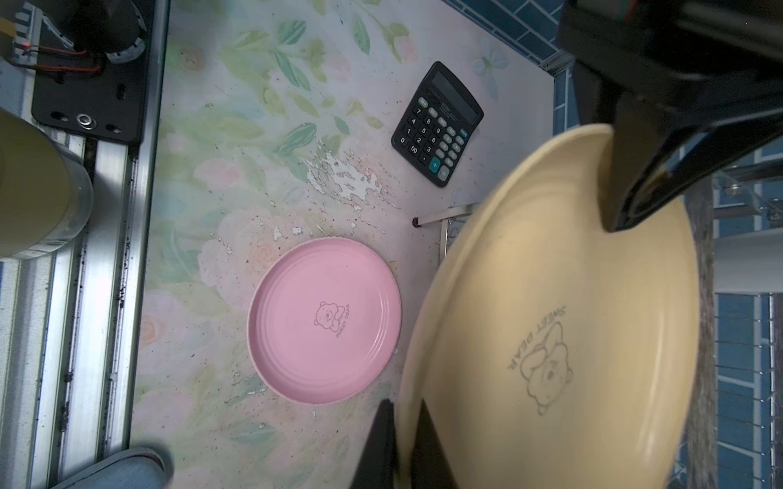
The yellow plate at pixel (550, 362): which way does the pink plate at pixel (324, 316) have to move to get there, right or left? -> right
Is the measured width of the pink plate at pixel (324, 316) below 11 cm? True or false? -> False.
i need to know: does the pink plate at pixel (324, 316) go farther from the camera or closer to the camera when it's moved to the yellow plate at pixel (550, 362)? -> closer
